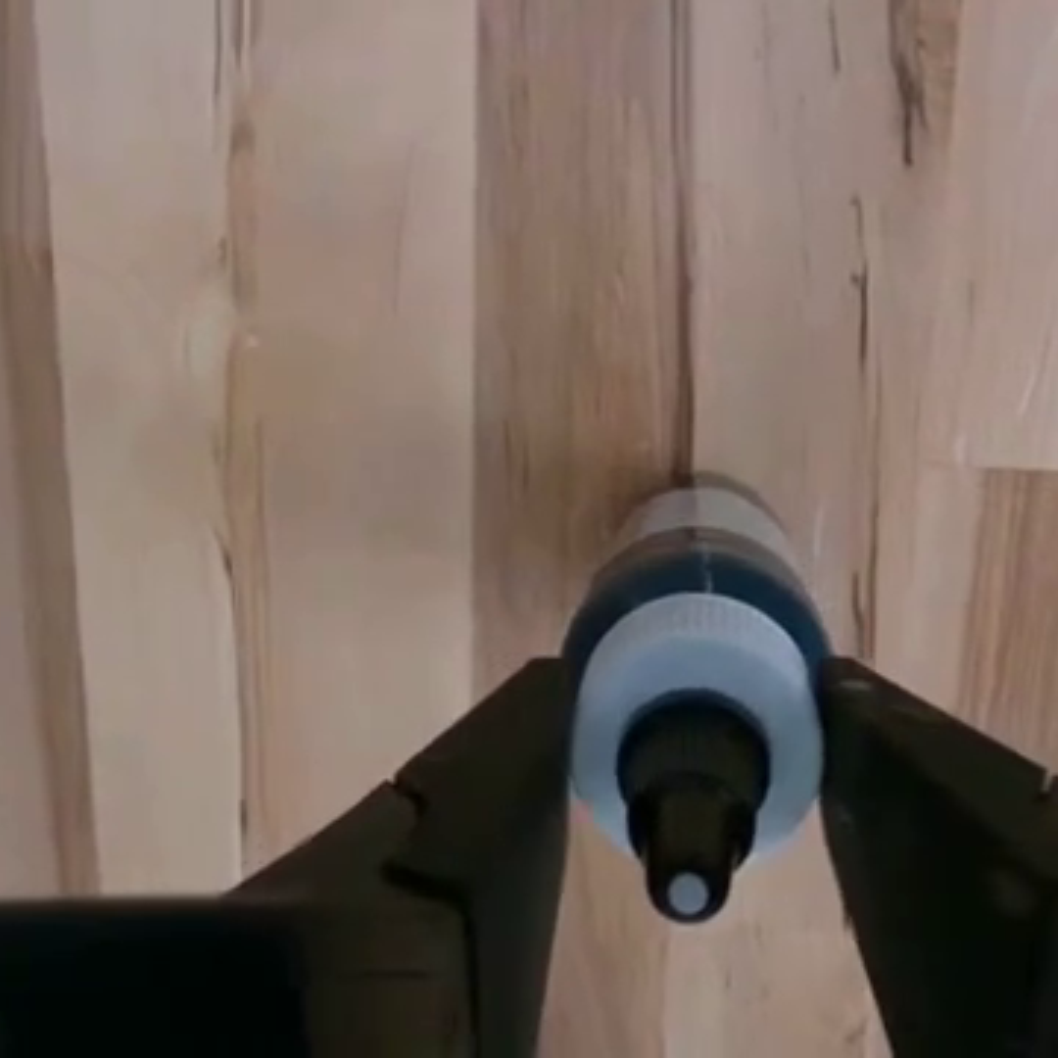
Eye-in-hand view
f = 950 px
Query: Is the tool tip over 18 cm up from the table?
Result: no
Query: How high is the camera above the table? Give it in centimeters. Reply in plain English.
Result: The camera is 18.9 cm above the table.
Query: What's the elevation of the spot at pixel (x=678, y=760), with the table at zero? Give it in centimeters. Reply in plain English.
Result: The spot at pixel (x=678, y=760) is 10.3 cm above the table.
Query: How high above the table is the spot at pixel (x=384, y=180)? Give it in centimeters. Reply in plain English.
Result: The spot at pixel (x=384, y=180) is 0.0 cm above the table.
